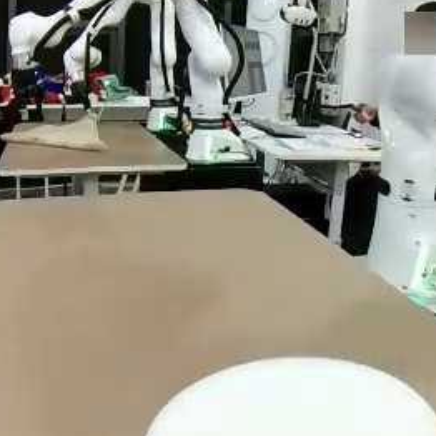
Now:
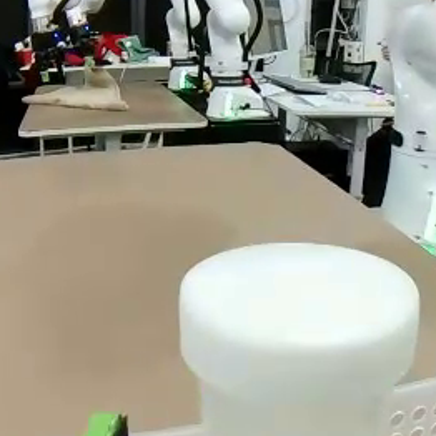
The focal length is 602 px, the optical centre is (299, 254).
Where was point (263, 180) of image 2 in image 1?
[249, 230]
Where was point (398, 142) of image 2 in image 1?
[385, 190]
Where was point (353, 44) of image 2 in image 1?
[331, 86]
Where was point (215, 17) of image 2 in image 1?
[196, 58]
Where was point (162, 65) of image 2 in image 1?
[140, 105]
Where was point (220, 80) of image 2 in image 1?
[200, 123]
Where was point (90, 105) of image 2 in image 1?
[69, 145]
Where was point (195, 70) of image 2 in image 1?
[174, 111]
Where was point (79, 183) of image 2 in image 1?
[59, 230]
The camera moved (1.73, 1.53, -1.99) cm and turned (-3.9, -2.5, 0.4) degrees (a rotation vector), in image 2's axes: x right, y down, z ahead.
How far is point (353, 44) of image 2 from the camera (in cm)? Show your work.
Match in image 1: (331, 86)
Lens distortion: too large to triangulate
Estimated depth ≈ 496.9 cm
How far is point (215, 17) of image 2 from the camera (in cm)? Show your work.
Match in image 1: (196, 58)
Lens distortion: too large to triangulate
Estimated depth ≈ 185.7 cm
